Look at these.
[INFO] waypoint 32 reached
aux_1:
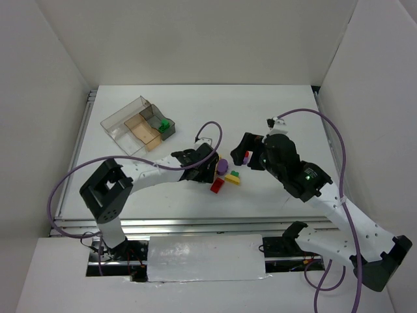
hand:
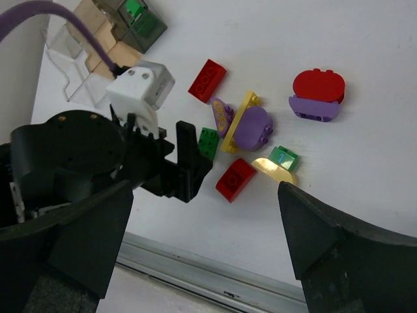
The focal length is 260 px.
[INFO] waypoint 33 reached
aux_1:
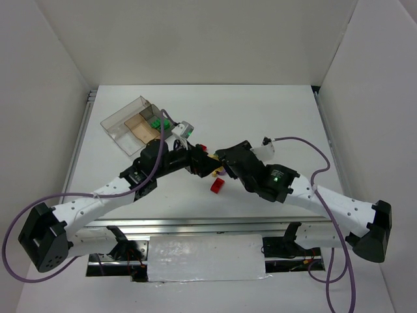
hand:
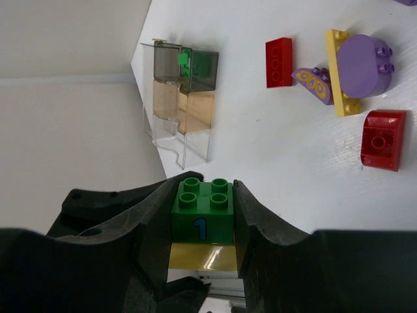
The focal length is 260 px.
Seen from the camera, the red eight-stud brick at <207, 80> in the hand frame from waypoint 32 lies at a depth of 41 cm.
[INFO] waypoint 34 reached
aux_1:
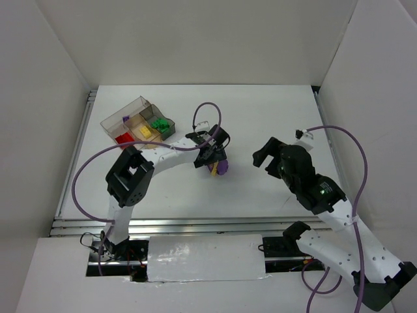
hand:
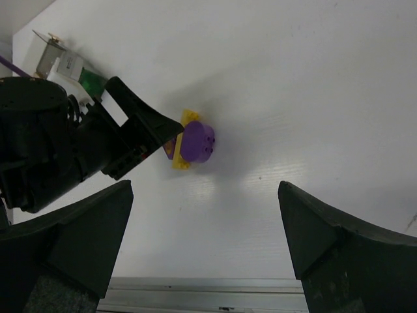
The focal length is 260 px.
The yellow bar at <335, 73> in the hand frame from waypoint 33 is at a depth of 28 cm.
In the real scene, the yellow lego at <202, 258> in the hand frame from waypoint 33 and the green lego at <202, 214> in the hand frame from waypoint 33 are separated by 3 cm, point to point.
